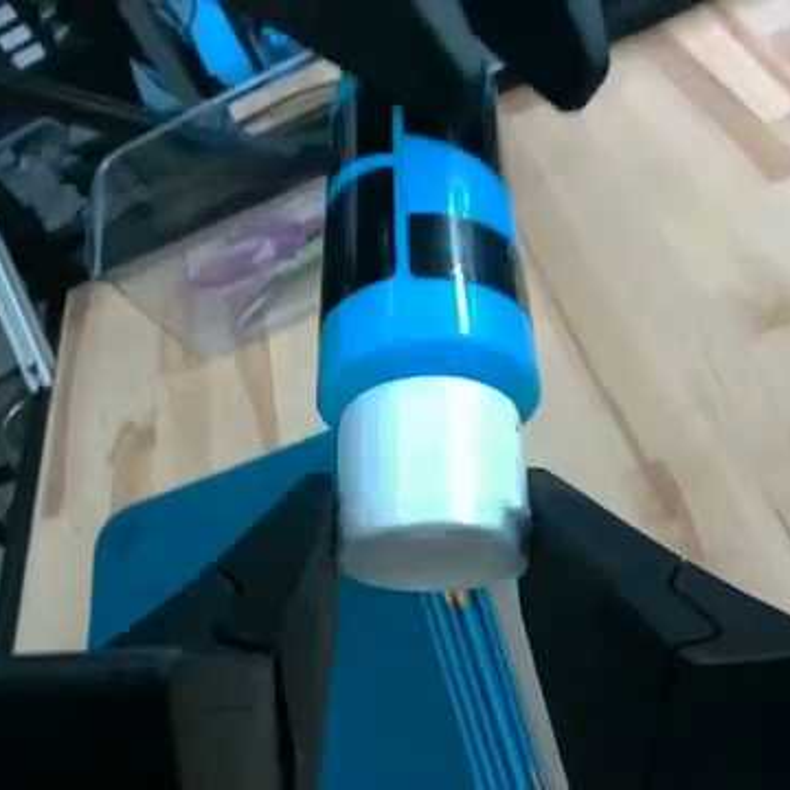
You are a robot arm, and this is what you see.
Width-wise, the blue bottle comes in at 3.0 centimeters.
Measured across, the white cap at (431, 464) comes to 2.4 centimeters.
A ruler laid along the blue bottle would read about 7.4 centimeters.
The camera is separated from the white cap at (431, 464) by 8.9 centimeters.
